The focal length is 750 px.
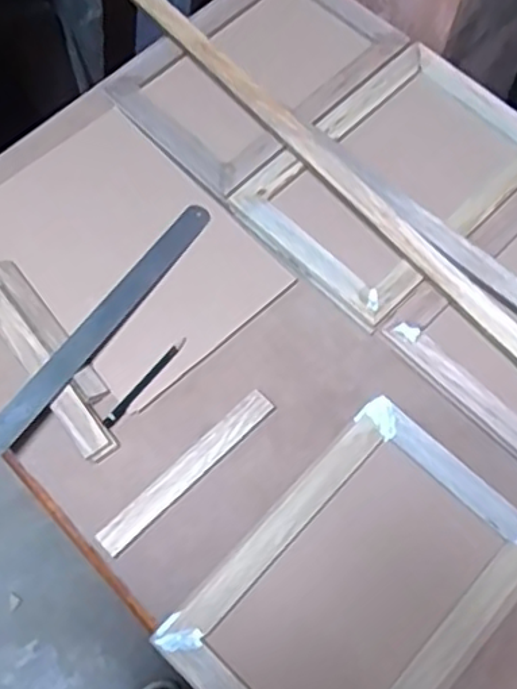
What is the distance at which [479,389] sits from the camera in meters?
0.712

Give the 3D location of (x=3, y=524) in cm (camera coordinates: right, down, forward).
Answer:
(-49.2, 34.7, 144.9)

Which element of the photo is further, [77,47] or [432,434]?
[77,47]

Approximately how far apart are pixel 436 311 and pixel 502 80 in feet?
1.595

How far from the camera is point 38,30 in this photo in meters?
1.081

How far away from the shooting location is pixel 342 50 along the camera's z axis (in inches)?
34.26

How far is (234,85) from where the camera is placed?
0.818m

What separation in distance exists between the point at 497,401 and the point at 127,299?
0.372 meters

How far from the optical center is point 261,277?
2.529 ft

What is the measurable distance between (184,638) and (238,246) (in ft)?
1.257

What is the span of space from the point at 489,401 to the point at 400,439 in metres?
0.092

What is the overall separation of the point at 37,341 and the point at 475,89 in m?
0.554

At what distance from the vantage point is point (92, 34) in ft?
3.750

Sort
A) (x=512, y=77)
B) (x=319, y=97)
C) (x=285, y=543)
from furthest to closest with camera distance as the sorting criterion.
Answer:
(x=512, y=77), (x=319, y=97), (x=285, y=543)

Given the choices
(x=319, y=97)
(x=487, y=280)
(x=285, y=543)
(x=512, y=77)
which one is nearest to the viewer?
(x=285, y=543)

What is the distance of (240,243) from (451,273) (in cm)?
21.6

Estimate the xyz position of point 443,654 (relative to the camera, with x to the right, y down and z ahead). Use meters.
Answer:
(0.153, 0.256, 0.622)

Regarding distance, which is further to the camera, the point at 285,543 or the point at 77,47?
the point at 77,47

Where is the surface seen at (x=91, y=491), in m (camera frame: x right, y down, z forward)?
(-0.154, 0.134, 0.690)

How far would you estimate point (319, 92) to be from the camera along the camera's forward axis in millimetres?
851

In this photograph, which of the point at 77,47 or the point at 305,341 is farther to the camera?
the point at 77,47

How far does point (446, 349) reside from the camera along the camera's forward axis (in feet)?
2.380

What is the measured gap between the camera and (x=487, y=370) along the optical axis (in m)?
0.715
